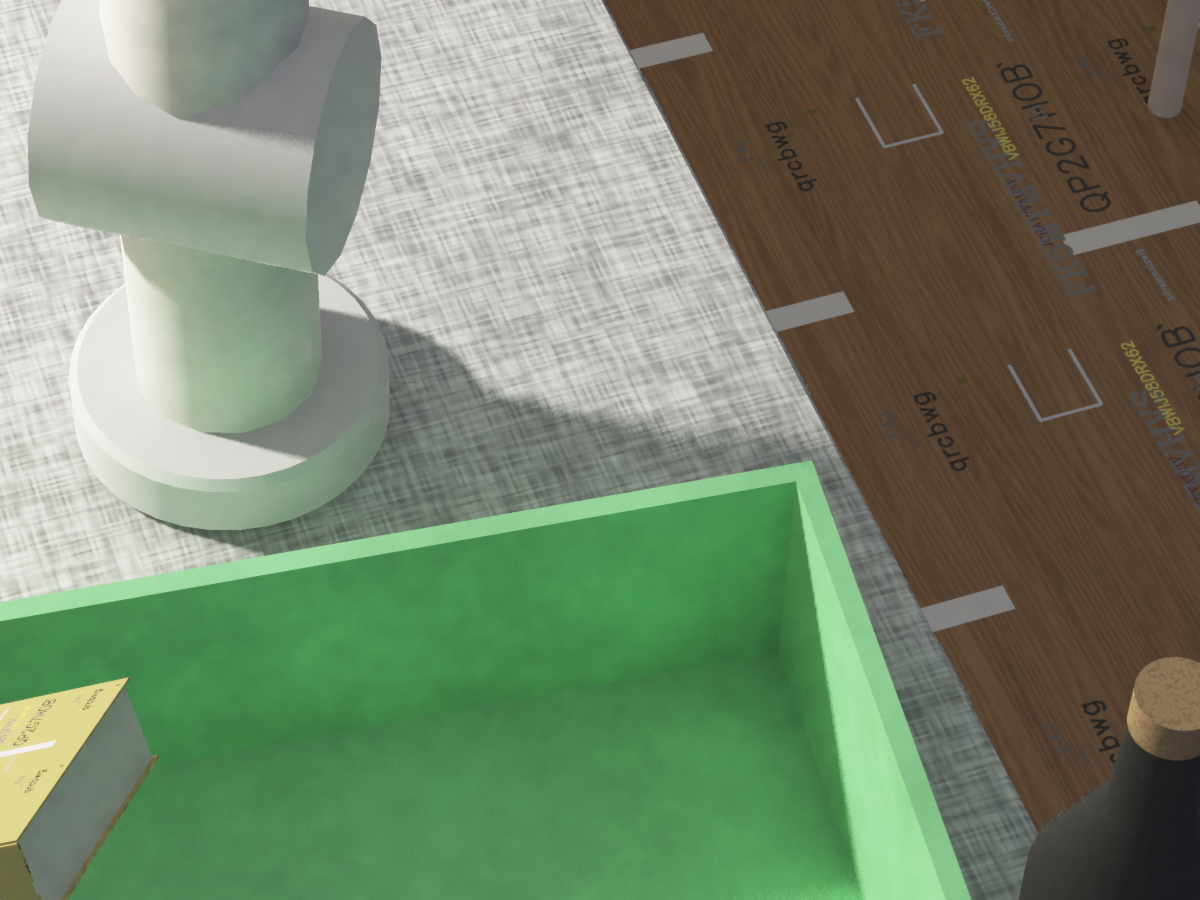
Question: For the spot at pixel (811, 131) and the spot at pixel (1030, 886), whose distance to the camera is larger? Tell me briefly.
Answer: The spot at pixel (811, 131).

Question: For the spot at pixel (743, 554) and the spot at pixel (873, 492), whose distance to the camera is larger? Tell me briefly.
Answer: The spot at pixel (873, 492).

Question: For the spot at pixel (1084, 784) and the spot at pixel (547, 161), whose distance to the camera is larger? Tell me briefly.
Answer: The spot at pixel (1084, 784).

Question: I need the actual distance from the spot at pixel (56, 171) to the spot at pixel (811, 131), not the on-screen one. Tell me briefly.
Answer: Approximately 1.59 m.

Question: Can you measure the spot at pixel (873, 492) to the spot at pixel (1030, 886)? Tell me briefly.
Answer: Roughly 1.49 m.

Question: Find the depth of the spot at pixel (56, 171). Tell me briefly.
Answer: Looks like 1.48 m.

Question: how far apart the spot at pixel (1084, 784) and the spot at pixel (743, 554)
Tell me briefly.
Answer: Around 1.14 m, point to point.

